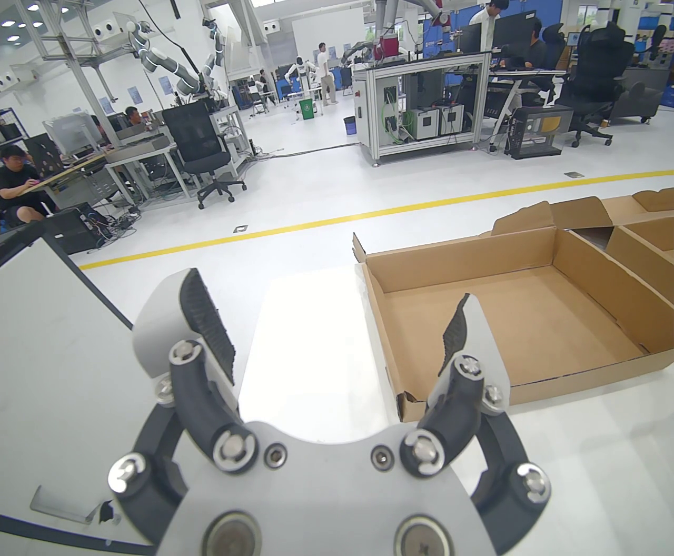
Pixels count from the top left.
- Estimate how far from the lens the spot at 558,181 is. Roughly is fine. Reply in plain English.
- The depth is 2.1 m.
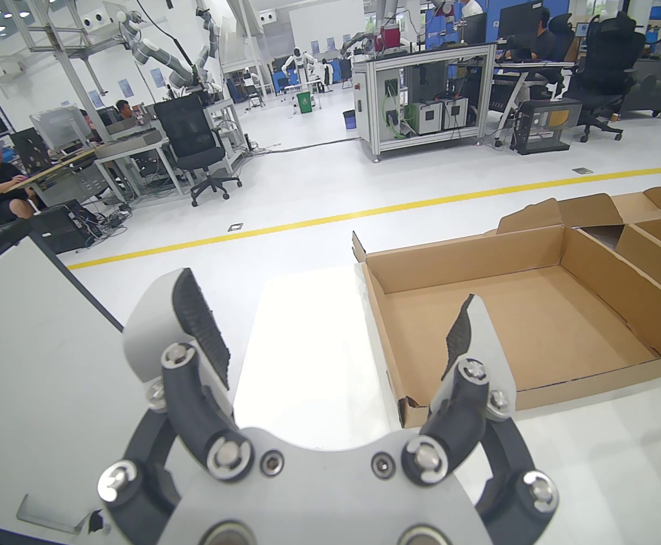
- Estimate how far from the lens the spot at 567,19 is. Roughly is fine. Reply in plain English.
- The depth is 2.3 m.
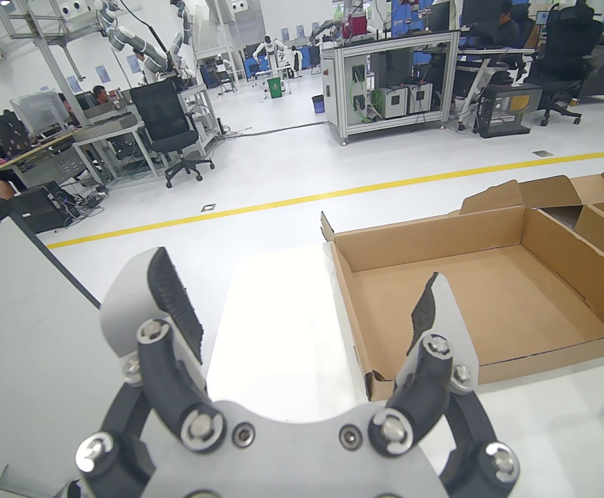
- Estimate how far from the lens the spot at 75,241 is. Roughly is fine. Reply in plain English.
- The depth is 2.3 m.
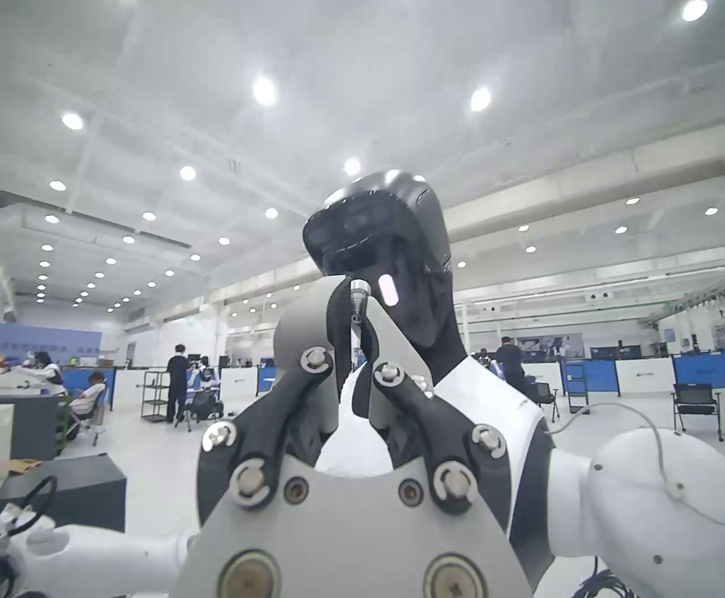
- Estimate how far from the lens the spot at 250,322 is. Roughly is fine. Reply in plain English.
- The depth is 6.9 m.
